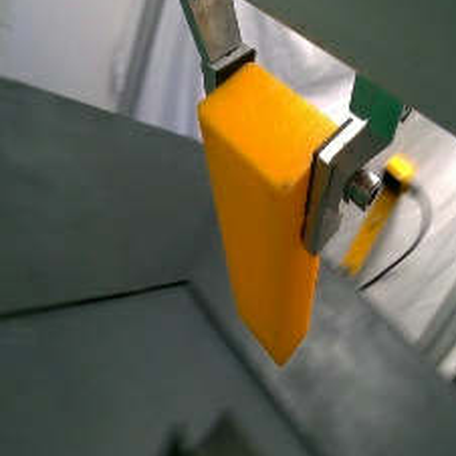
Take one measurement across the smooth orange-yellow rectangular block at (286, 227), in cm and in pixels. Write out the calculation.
Real span ≈ 13.8 cm
Endpoints: (255, 65), (307, 329)
Span in the image = √((307 − 255)² + (329 − 65)²) = 269 px
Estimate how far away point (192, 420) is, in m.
0.390
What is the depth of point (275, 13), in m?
0.087
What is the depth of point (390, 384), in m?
0.484
